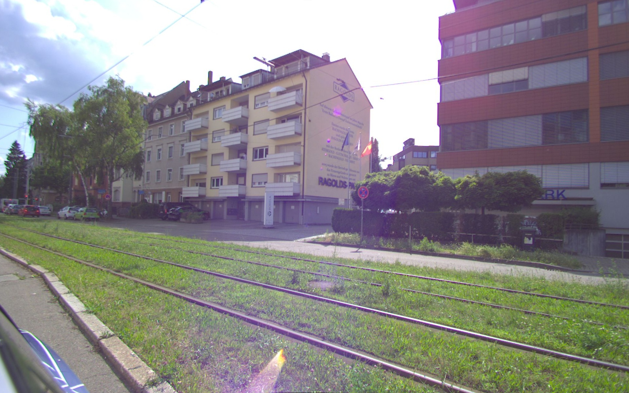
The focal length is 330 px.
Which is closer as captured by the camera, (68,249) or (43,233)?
(68,249)

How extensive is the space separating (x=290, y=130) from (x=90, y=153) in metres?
22.7

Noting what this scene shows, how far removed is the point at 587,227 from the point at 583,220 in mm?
686

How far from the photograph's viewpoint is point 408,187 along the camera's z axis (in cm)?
1765

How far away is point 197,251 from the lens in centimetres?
1129

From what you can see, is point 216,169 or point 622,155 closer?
point 622,155

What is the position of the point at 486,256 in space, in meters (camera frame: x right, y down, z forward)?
(6.67, 2.26, 12.34)

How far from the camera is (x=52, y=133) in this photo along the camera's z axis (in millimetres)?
38223

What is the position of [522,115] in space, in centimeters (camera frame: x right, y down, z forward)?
(1841, -675, 2830)

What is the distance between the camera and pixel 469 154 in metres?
30.3

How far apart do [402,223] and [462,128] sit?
56.9 ft

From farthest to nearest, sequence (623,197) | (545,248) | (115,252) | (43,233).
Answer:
(623,197), (43,233), (545,248), (115,252)

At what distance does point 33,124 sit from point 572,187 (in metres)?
54.6

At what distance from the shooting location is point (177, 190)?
148 feet

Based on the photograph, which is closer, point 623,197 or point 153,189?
point 623,197

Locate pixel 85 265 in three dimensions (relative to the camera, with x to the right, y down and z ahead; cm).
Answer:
(-535, 162, 781)

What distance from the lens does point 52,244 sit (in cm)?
1205

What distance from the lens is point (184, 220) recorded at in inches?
1287

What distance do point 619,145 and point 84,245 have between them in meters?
34.7

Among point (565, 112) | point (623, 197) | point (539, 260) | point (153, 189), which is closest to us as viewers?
point (539, 260)

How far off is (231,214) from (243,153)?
280 inches

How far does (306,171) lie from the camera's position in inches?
1214

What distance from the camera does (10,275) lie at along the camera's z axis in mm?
6661
